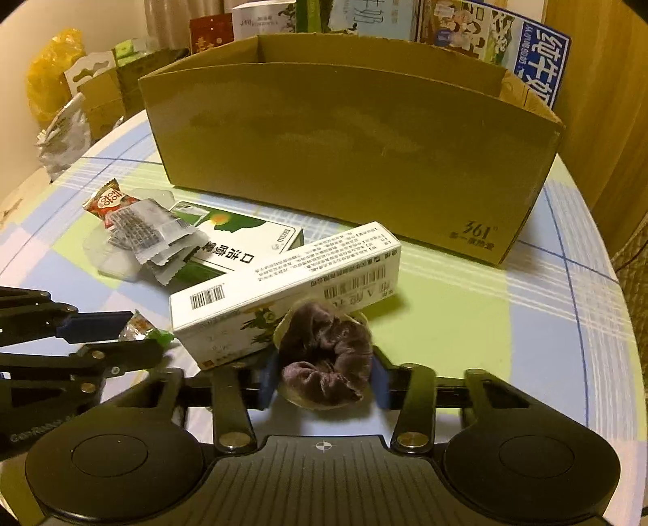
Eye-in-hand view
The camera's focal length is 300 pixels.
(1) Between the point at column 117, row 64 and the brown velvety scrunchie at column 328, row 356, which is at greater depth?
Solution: The point at column 117, row 64 lies farther out.
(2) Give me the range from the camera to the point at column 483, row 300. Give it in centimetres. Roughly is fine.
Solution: It's roughly 20 centimetres from the lens.
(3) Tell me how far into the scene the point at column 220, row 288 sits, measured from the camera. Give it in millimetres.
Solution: Around 145 millimetres.
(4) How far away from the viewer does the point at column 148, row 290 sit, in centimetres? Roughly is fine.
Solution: It's about 20 centimetres away.
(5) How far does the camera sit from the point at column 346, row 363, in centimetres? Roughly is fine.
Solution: Its depth is about 12 centimetres.
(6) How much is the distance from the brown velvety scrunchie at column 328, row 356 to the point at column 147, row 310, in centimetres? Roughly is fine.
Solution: About 14 centimetres apart.
